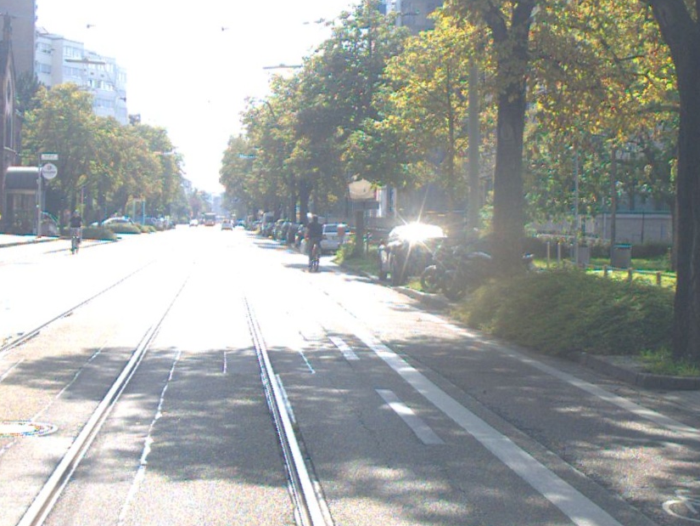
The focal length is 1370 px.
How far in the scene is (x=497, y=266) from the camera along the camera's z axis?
26502mm

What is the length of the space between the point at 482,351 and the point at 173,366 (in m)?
4.52

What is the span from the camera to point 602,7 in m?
27.4

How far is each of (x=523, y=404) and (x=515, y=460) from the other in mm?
3141

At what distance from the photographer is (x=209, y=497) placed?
25.6ft

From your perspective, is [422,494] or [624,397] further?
[624,397]

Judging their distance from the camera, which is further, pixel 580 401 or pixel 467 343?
pixel 467 343

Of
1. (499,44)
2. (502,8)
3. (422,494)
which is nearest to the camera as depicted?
(422,494)

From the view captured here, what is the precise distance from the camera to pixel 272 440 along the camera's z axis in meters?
9.77

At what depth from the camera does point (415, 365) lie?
15463 mm

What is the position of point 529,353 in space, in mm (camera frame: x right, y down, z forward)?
(2365, 1126, 18197)

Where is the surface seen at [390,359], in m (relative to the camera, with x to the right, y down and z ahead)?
(0.48, 1.07, 16.05)

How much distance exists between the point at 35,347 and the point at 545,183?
41.5 meters

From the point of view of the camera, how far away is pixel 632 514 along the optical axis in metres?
7.60

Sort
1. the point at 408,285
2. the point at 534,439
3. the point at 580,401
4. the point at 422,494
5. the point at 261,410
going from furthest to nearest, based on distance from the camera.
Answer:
the point at 408,285 > the point at 580,401 > the point at 261,410 > the point at 534,439 > the point at 422,494

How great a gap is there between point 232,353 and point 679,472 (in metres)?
8.32

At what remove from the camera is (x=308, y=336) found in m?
19.0

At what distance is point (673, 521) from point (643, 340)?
9.82 metres

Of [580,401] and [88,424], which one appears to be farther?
[580,401]

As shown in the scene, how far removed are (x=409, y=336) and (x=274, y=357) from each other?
13.0 ft

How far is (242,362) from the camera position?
15372 mm

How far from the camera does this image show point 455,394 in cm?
1294

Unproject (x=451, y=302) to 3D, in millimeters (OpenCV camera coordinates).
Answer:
(2026, 762, 27431)
